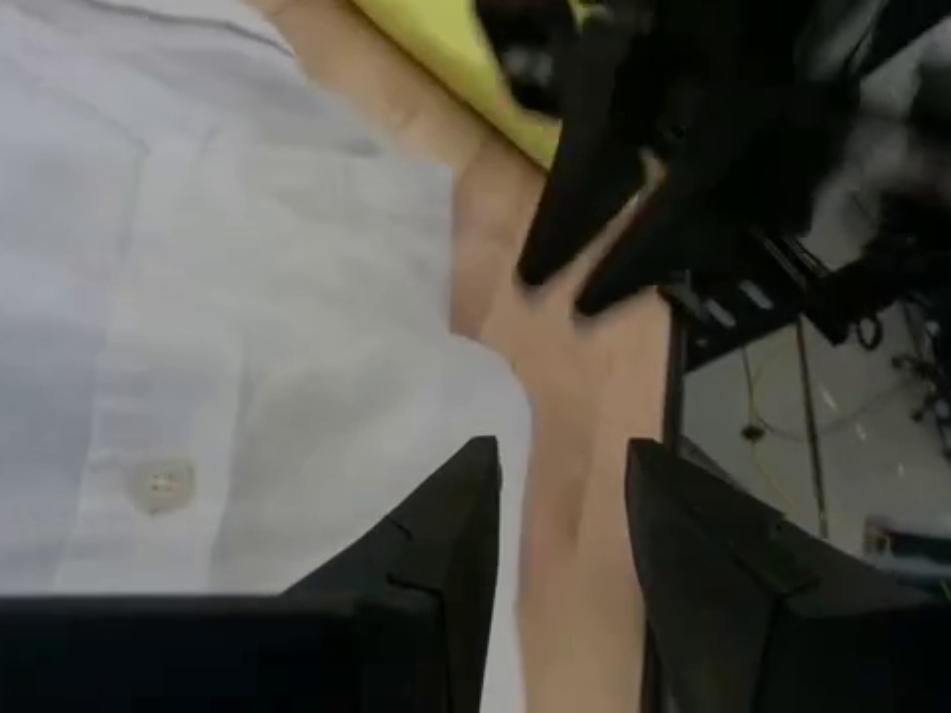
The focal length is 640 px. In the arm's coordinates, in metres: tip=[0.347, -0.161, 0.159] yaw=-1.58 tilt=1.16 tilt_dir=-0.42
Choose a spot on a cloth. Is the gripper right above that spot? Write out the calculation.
Cloth: at (165, 238)
Spot straight below the gripper: (222, 641)
Offset right in the image ~ -0.062 m
Offset up in the image ~ 0.136 m
Image right, in the arm's axes = (cos(yaw), sin(yaw)) = (cos(-1.58), sin(-1.58)) = (-0.009, -1.000)
Image up, in the arm's axes = (-sin(yaw), cos(yaw)) = (1.000, -0.009)
Move = offset right * image right + offset up * image up = -0.062 * (-0.009, -1.000) + 0.136 * (1.000, -0.009) = (0.137, 0.061) m
Target = tip + move = (0.347, -0.161) + (0.137, 0.061) = (0.484, -0.100) m
Distance to move = sqrt(0.137**2 + 0.061**2) = 0.150 m
Lined up (within 0.02 m)? 0.150 >= 0.02, so no
